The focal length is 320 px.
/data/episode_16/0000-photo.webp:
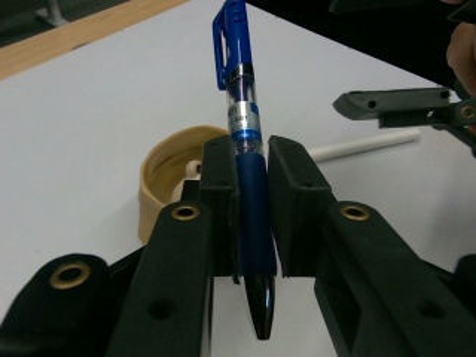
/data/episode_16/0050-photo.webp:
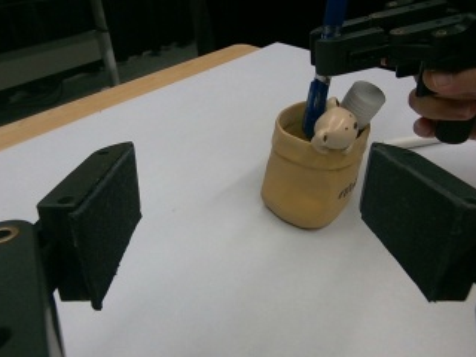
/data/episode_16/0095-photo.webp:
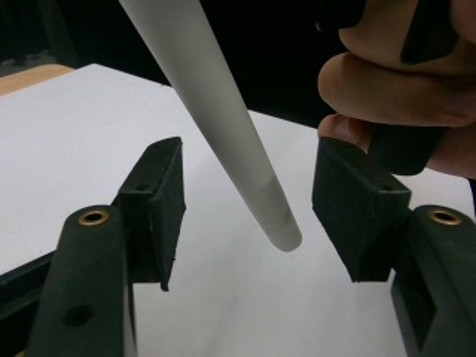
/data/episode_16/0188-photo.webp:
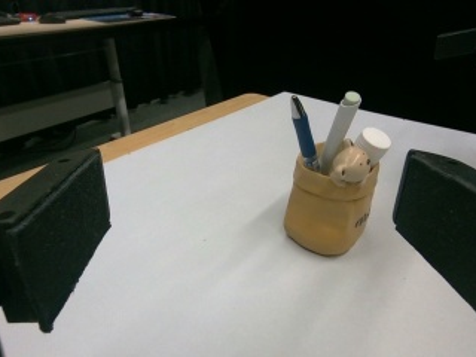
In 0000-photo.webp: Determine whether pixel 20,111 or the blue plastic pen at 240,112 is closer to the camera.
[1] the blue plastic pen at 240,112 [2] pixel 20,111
[1]
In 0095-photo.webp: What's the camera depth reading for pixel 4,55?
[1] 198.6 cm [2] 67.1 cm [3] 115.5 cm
[1]
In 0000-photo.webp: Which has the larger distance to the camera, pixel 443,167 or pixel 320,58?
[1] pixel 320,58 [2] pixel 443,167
[1]
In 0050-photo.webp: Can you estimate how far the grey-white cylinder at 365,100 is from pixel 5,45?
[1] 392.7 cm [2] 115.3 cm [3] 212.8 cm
[3]
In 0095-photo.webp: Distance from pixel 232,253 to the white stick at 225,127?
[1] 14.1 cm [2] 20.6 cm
[1]
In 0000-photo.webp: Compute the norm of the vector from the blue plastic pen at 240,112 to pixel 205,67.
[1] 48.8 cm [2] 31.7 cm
[2]
